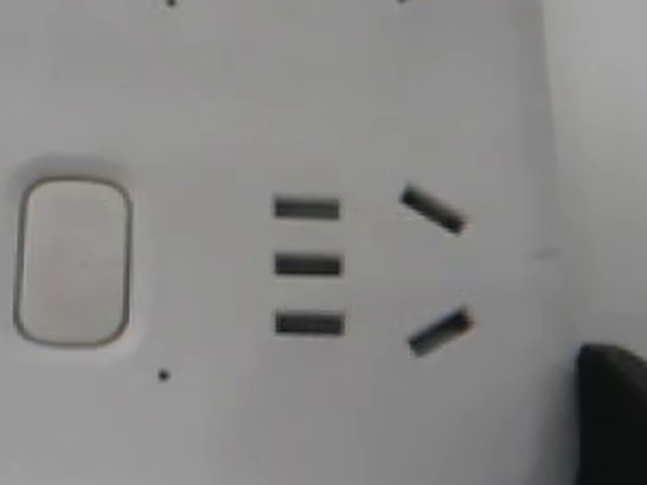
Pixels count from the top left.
What's the camera depth reading for pixel 268,173? [millimetres]

113 millimeters

For this image, determine the depth of pixel 143,257. [millimetres]

108 millimeters

What depth does the camera see pixel 292,287 at? [millimetres]

111 millimeters

Please tell me the depth of pixel 553,453 as seen from the camera. [millimetres]

113 millimeters

